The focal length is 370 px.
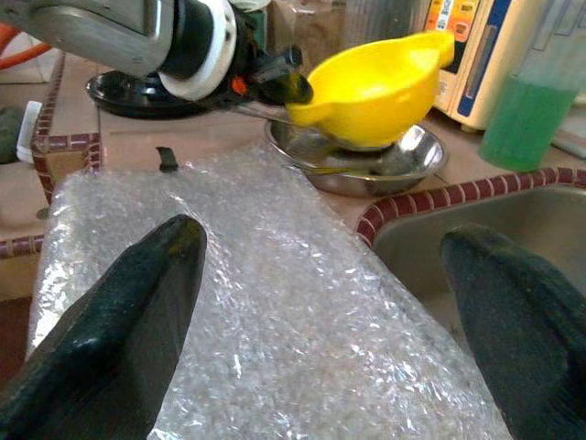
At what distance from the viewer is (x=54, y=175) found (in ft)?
1.165

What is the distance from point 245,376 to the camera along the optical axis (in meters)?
0.146

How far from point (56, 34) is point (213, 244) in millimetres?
136

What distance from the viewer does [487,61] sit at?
1.214ft

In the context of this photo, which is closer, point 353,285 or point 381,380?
point 381,380

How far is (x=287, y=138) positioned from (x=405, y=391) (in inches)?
10.10

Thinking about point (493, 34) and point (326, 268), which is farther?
point (493, 34)

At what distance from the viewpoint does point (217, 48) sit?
215 millimetres

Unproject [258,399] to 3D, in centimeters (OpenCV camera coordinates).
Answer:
(-1.3, 7.0, 13.9)

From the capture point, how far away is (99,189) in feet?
0.855

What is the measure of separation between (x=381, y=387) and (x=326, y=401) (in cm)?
2.3

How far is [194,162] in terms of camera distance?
29.5 cm

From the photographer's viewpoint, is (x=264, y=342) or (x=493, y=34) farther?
(x=493, y=34)

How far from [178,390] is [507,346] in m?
0.118

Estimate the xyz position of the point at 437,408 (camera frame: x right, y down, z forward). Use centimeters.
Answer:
(5.5, 7.4, 14.0)

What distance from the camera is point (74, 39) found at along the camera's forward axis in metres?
0.190

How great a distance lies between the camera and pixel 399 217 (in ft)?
0.981

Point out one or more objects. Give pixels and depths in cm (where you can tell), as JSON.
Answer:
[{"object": "small steel dish", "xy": [366, 160], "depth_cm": 34.8}, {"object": "yellow bowl", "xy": [375, 87]}]
